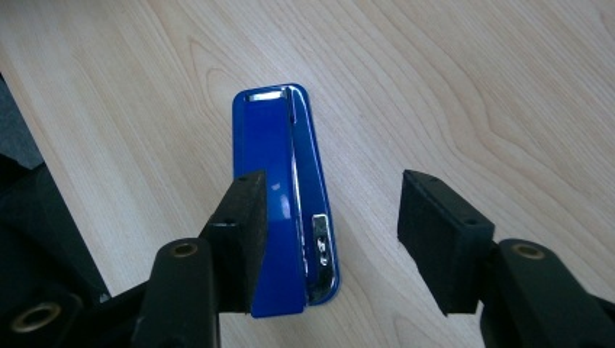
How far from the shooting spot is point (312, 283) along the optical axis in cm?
17.5

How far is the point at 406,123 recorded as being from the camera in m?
0.20

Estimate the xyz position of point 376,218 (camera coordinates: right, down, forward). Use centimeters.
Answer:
(4.2, 2.7, 18.9)

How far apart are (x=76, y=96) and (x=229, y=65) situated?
0.367 ft

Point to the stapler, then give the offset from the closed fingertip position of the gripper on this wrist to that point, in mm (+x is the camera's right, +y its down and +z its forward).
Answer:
(280, 166), offset (-23, -11, 57)

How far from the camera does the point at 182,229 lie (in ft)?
0.64

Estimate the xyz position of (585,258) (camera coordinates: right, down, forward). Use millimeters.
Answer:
(156, 48, 175)

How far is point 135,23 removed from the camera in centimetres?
23.1

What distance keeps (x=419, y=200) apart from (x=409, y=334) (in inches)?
4.75

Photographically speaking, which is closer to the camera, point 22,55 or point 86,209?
point 86,209

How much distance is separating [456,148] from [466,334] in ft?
0.35

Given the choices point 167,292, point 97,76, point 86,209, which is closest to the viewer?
point 167,292

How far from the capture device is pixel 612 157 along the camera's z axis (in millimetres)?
186

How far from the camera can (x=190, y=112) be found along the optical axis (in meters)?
0.21

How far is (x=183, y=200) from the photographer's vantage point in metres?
0.20

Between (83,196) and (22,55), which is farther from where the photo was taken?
(22,55)

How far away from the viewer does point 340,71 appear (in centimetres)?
21.1

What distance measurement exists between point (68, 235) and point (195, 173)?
155mm
